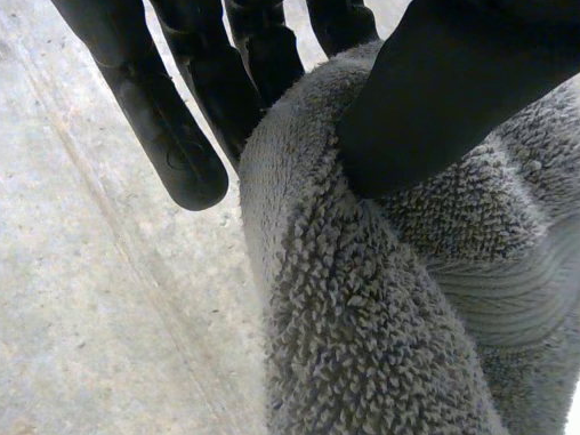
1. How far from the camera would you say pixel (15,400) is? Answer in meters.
0.695 meters.
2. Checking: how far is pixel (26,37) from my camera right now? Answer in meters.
0.877 meters.
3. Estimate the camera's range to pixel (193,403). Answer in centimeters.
77.2 centimeters.
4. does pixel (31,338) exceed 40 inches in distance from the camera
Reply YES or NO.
NO.
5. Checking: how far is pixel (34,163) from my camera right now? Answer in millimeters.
811 millimeters.
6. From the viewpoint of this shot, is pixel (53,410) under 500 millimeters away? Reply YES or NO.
NO.
